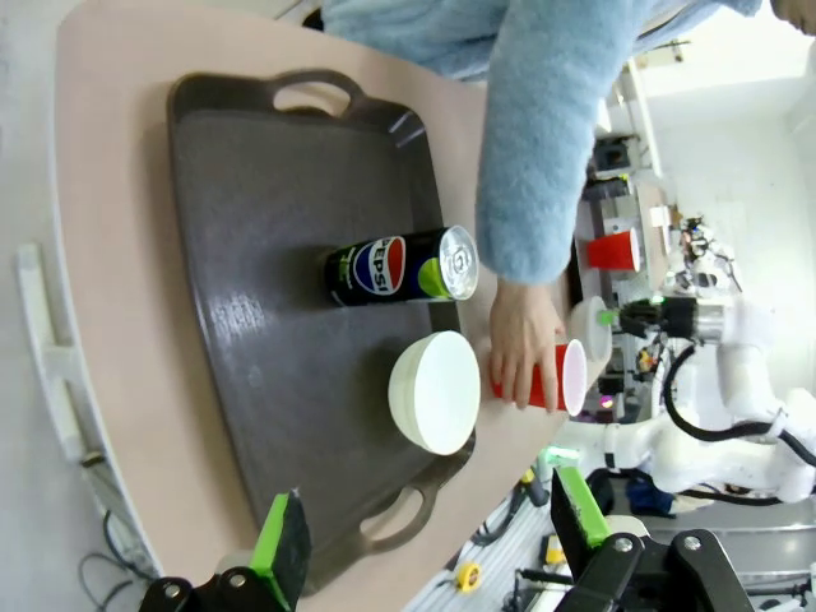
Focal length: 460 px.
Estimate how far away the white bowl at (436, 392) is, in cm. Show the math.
Actual size ≈ 10.6 cm
Edges: (434, 333), (434, 454)
Size in the image = 454 − 333 = 121 px
Distance from the camera = focal length × actual size ÷ size in the image = 460 × 10.6 ÷ 121 = 40.3 cm
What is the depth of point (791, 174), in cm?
347.6
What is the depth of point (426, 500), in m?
0.432
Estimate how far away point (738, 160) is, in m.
3.856
